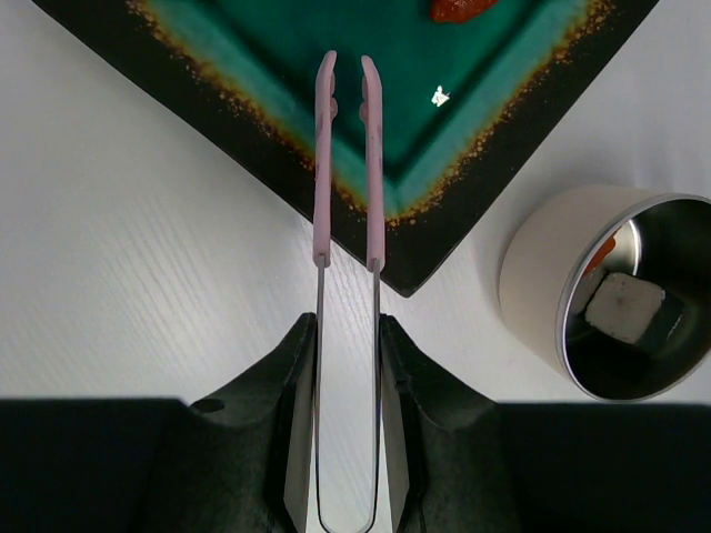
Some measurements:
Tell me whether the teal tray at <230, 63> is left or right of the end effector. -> Hmm, left.
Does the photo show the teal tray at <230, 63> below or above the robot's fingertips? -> In the photo, the teal tray at <230, 63> is above the robot's fingertips.
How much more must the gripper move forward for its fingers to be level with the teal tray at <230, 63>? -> 105 millimetres ahead.
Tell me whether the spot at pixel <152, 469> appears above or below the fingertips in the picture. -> The spot at pixel <152, 469> appears below the fingertips in the picture.
